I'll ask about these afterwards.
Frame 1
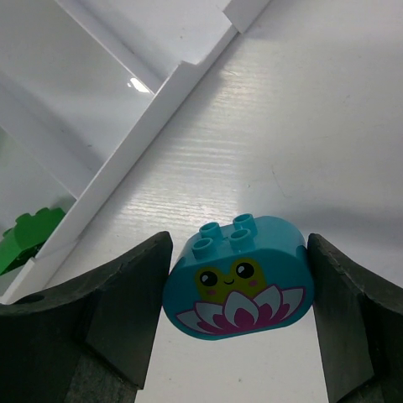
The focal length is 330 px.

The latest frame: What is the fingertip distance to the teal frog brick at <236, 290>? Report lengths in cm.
Approximately 2.8 centimeters
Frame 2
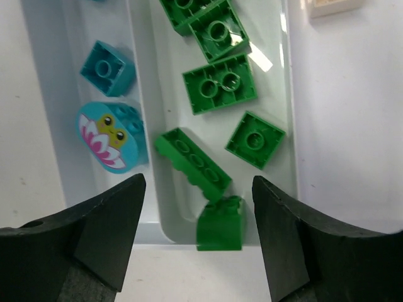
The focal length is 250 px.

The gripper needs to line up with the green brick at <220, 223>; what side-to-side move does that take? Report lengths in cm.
1.5 centimeters to the right
